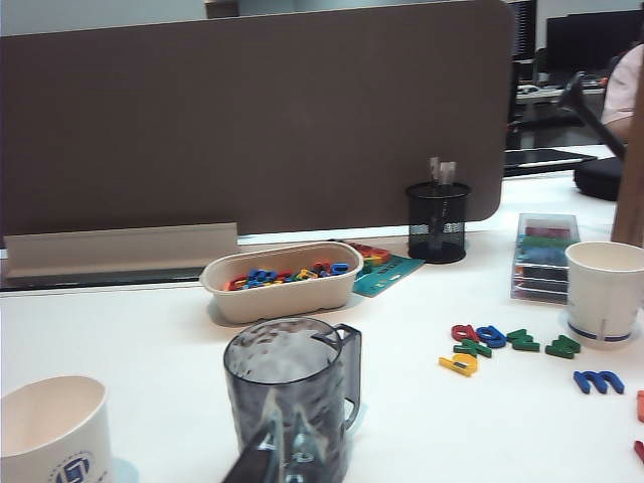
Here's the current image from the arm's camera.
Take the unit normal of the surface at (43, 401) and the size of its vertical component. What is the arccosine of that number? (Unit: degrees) 81°
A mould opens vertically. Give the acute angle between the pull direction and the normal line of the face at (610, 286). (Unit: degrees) 84°
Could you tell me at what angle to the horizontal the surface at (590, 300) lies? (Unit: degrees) 86°
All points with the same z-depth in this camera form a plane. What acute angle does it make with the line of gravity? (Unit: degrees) 20°
